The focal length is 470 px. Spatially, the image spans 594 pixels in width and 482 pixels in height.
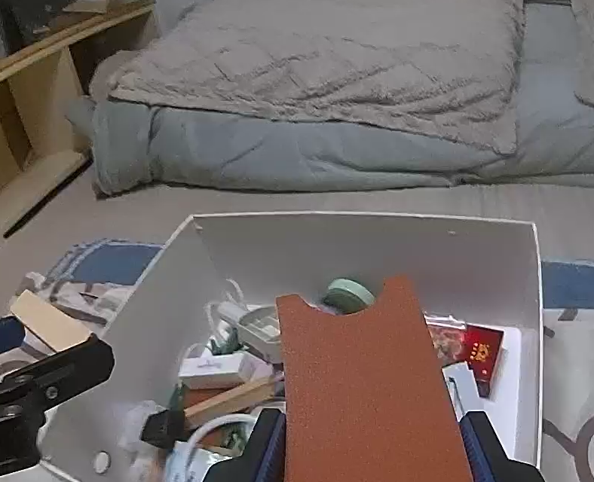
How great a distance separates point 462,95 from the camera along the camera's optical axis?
0.621 meters

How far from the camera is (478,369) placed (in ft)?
1.075

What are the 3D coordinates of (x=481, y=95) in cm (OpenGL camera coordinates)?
(25.7, 21.9, -61.5)

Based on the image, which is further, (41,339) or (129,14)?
(129,14)

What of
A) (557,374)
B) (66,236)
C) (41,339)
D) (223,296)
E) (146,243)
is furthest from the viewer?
(66,236)

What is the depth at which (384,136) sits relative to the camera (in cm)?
66.1

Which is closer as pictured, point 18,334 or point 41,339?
point 41,339

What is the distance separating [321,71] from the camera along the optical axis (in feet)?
2.314

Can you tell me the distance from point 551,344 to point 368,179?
393mm

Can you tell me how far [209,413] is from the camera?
13.00 inches

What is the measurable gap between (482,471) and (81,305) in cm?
54.2

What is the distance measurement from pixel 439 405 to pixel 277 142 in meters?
0.644

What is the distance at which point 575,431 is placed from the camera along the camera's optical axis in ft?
0.926

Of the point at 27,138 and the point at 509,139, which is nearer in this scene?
the point at 509,139

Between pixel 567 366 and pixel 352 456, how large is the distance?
1.027ft

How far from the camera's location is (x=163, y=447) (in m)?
0.312

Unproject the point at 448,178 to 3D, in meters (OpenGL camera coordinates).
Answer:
(0.216, 0.094, -0.648)

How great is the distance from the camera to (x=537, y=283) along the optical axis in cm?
27.3

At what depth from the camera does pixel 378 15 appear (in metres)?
0.745

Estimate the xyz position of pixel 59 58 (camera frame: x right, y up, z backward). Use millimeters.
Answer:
(-539, 416, -886)

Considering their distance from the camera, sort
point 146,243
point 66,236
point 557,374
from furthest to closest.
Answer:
point 66,236
point 146,243
point 557,374

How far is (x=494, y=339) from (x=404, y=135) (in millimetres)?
385

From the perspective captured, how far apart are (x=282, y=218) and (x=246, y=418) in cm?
17.1
